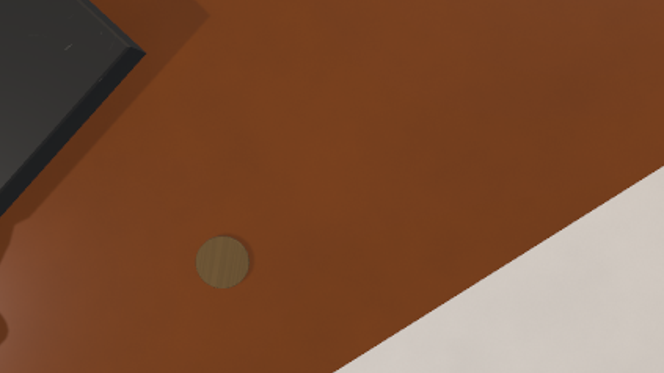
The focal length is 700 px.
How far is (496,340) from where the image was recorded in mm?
277

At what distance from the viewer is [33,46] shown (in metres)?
0.24

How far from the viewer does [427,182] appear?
27.1 cm

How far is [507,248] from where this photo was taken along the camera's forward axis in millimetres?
273

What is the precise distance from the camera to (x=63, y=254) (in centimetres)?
27.1

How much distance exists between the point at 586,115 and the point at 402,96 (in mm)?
71

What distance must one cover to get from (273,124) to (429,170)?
0.06 meters

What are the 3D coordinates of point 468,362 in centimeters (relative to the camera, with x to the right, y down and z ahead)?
(5.5, 7.1, 27.8)

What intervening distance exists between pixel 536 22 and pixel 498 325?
11.8cm

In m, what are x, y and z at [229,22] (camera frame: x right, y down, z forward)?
(-0.038, -0.061, 0.264)

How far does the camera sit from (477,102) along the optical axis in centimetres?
26.8

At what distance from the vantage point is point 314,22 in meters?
0.27

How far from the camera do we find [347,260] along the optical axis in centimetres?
27.3

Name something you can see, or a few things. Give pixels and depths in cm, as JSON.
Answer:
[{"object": "coin", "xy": [222, 262], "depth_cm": 27.0}]
